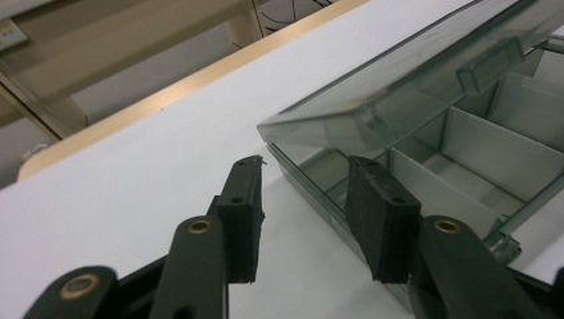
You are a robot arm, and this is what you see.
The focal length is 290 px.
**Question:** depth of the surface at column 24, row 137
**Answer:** Relative to the camera, the surface at column 24, row 137 sits at a depth of 1.956 m.

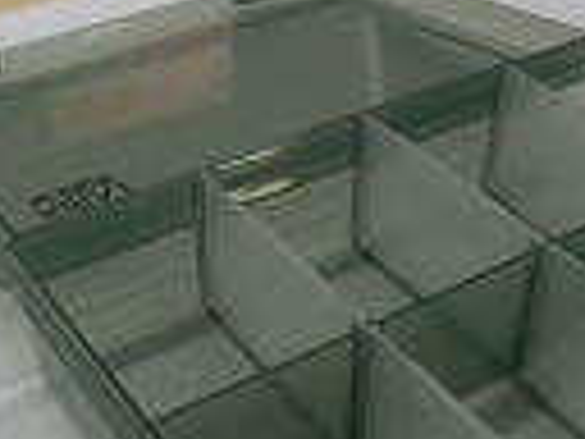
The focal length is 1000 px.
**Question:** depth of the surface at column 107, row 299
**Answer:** Relative to the camera, the surface at column 107, row 299 sits at a depth of 0.241 m.

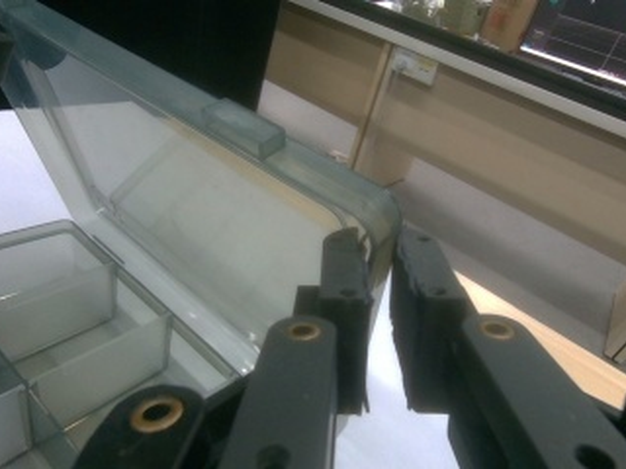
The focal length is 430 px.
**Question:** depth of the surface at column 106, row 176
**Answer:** Relative to the camera, the surface at column 106, row 176 sits at a depth of 0.217 m.

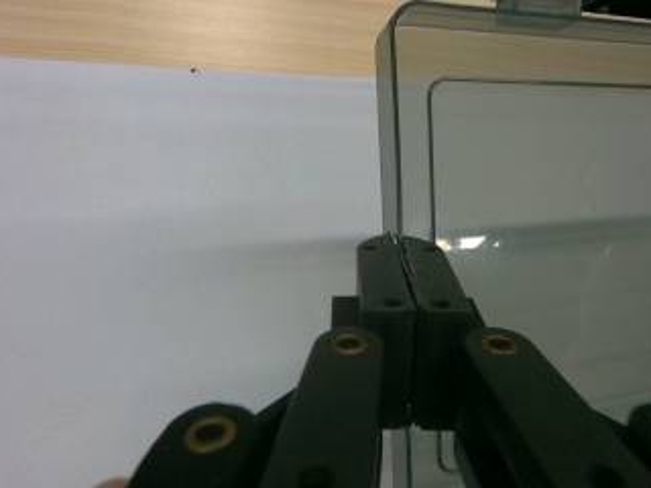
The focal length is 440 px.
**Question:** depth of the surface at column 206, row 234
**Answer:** Relative to the camera, the surface at column 206, row 234 sits at a depth of 0.179 m.

